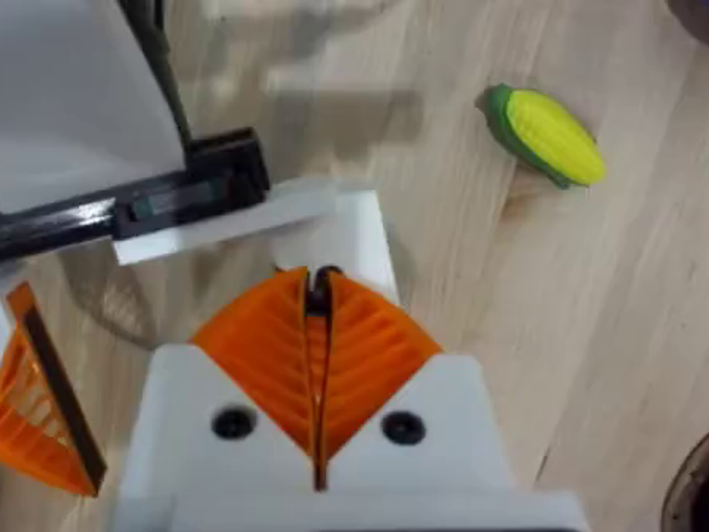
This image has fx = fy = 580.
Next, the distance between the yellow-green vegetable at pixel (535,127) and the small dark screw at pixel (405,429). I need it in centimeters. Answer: 26.5
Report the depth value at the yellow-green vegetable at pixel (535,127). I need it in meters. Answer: 0.341
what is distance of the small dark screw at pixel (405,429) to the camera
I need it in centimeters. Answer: 13.6
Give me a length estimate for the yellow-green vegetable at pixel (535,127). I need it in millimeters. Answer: 89
